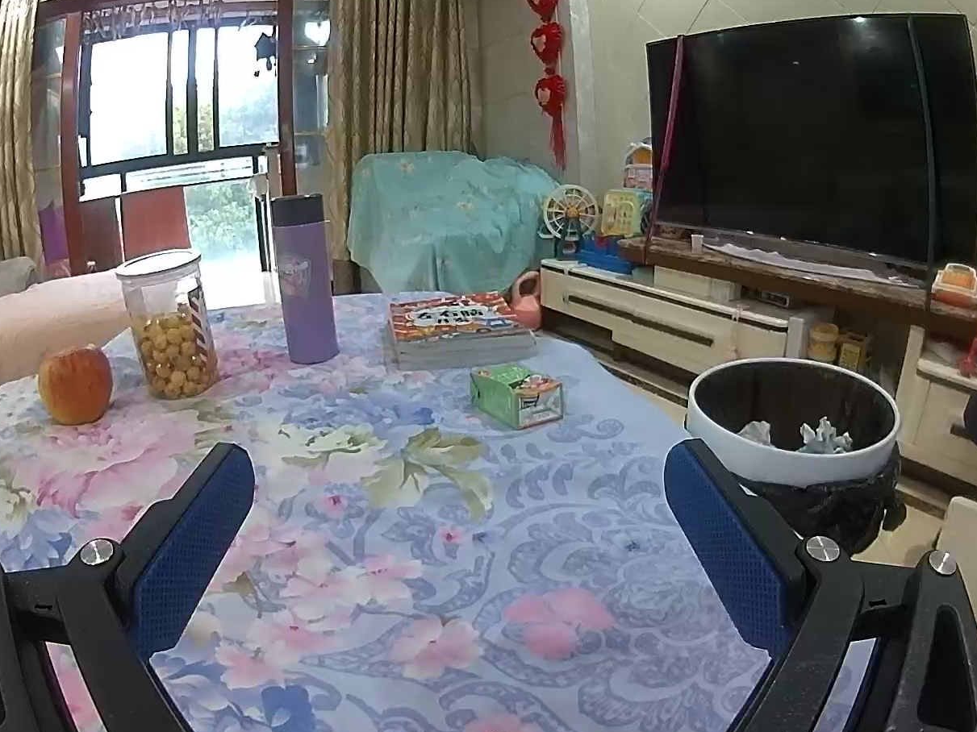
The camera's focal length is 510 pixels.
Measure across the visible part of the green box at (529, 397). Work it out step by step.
True span ~ 8.2 cm
Endpoints: (471, 397), (562, 397)
Span in pixels = 562 - 471 = 91 px
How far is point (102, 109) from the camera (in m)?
2.577
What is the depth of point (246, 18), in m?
2.807
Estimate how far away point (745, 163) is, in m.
1.465
